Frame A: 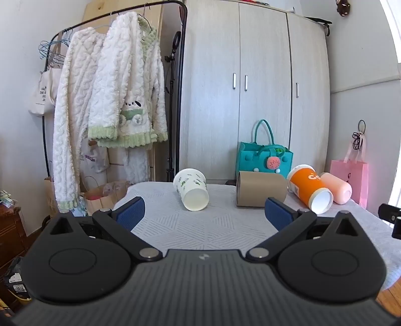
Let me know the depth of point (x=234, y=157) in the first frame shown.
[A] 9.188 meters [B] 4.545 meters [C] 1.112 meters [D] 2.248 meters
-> [C]
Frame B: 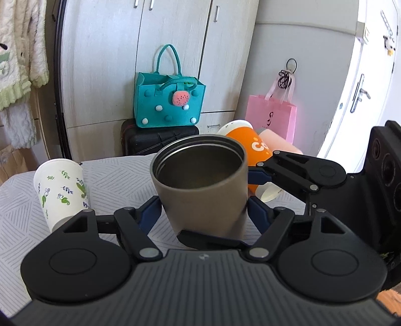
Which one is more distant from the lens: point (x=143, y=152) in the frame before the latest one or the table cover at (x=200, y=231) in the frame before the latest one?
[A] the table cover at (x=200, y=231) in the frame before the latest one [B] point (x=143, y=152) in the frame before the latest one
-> [B]
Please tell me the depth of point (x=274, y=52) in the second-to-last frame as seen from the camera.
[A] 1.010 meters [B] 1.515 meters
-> [A]
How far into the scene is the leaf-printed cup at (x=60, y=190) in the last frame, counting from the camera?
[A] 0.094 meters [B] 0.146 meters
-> [B]
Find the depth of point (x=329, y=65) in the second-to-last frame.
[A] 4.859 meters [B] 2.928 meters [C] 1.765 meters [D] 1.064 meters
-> [D]
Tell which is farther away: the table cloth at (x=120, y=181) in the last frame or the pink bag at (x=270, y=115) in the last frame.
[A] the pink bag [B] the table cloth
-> [A]
